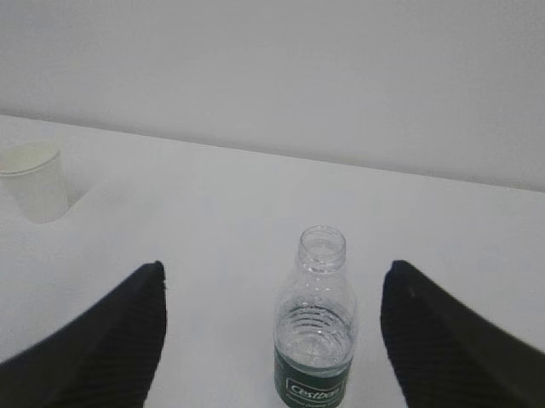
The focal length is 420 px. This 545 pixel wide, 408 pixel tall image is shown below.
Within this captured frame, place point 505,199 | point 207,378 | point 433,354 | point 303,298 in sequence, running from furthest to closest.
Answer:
point 505,199
point 207,378
point 303,298
point 433,354

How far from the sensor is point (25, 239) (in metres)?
0.506

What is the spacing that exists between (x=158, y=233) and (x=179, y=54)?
27.6 centimetres

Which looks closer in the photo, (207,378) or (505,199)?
(207,378)

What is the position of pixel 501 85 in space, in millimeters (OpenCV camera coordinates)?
(288, -132, 536)

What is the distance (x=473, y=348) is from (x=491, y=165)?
599 mm

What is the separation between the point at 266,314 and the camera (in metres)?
0.414

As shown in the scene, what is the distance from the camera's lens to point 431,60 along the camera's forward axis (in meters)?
0.539

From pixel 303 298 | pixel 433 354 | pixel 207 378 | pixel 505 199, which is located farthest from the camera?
pixel 505 199

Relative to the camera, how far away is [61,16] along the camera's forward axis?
63.2 cm

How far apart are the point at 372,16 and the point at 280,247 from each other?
1.011 feet

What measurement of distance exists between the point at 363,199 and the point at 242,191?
0.543ft

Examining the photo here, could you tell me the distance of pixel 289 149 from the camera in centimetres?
67.2

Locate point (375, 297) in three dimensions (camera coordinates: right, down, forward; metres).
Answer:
(0.103, 0.112, 0.431)

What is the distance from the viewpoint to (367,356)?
1.241 ft

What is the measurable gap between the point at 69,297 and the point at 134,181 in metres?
0.206

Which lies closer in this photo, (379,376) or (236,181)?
(379,376)

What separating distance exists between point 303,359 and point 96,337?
0.226 m

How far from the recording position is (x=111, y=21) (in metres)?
0.617

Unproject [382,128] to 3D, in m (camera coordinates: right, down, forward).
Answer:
(0.158, -0.089, 0.612)

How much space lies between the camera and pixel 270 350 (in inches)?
15.07

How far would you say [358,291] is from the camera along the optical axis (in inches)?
17.22

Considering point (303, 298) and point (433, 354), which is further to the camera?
point (303, 298)
